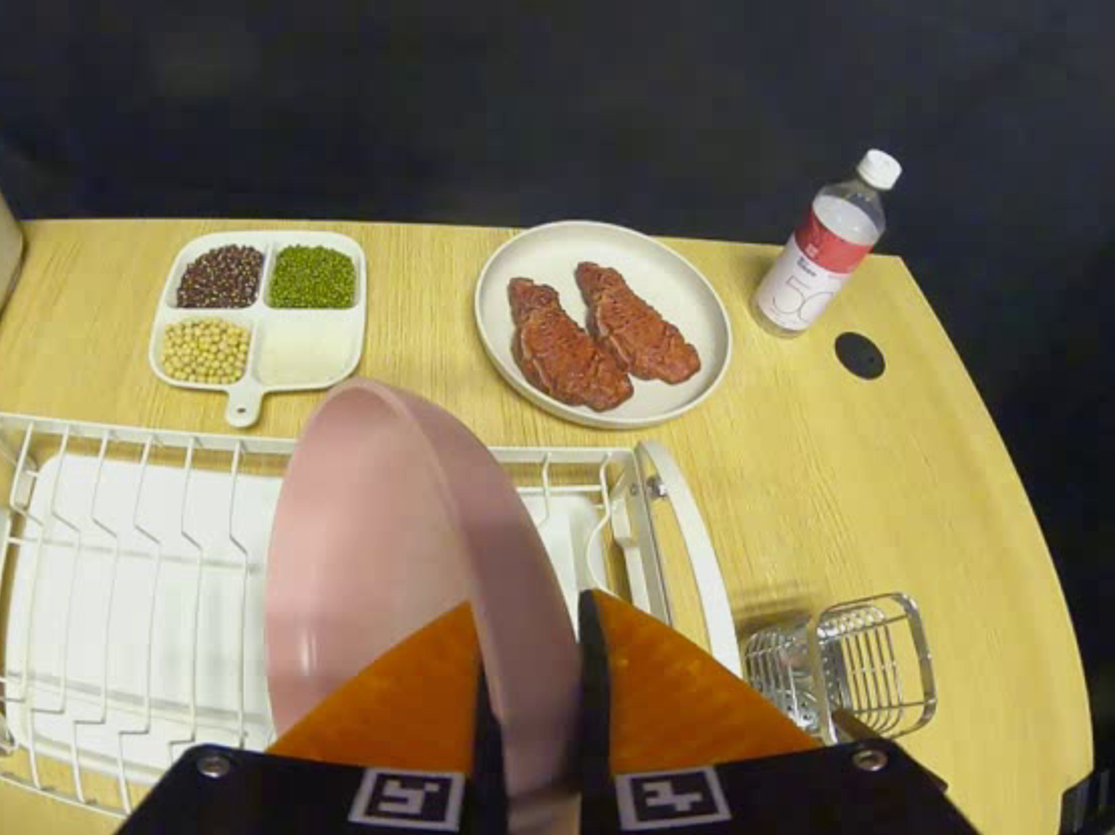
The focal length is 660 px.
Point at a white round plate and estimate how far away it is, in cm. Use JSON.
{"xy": [542, 252], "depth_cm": 52.2}
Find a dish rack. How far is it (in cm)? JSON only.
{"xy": [103, 550], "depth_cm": 29.6}
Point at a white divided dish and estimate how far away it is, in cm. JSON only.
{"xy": [308, 343], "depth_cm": 42.3}
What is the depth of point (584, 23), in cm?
46.4
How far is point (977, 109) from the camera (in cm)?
52.9
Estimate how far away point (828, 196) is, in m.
0.441
